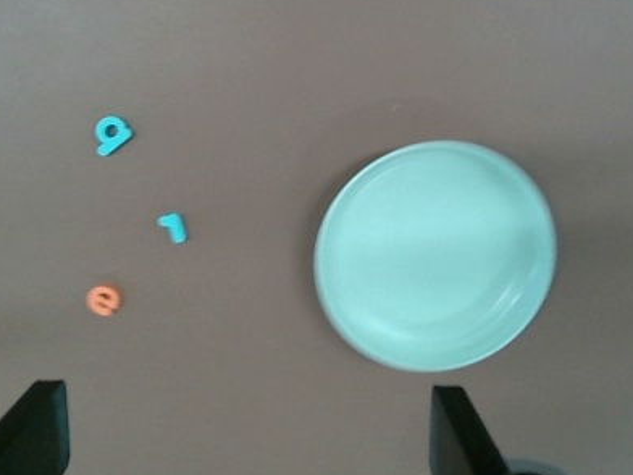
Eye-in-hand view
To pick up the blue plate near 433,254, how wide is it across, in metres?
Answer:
0.200 metres
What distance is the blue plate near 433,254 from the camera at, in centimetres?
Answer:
53.8 centimetres
